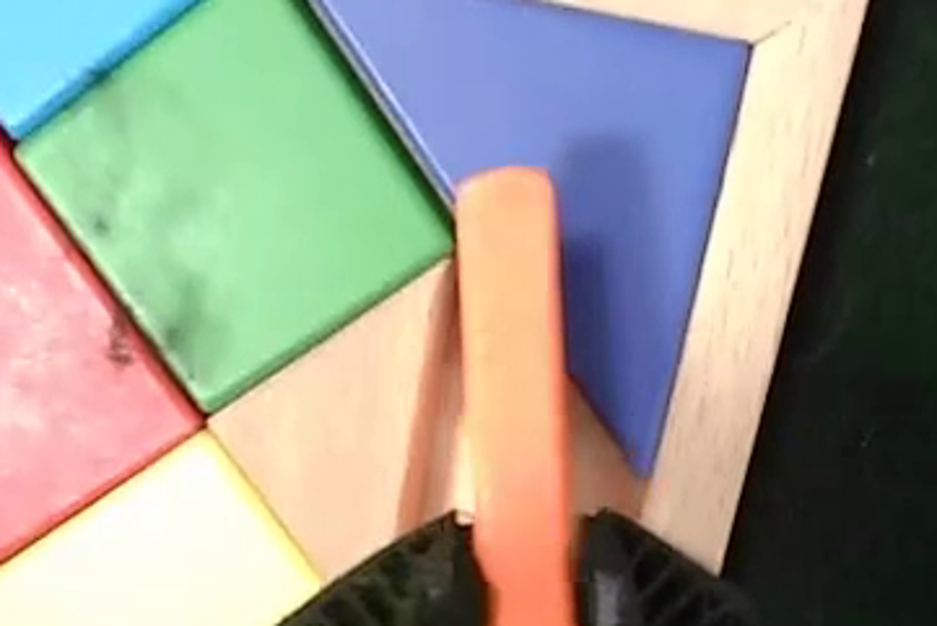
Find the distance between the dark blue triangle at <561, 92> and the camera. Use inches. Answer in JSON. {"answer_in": 5.0}
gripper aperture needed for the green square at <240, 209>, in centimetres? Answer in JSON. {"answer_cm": 3.7}
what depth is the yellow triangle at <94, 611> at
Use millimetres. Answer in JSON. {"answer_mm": 149}
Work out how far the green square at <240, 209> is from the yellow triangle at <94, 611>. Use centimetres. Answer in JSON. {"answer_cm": 5.6}
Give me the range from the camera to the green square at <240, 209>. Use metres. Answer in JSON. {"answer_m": 0.133}
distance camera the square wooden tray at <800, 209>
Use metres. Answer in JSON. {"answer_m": 0.129}
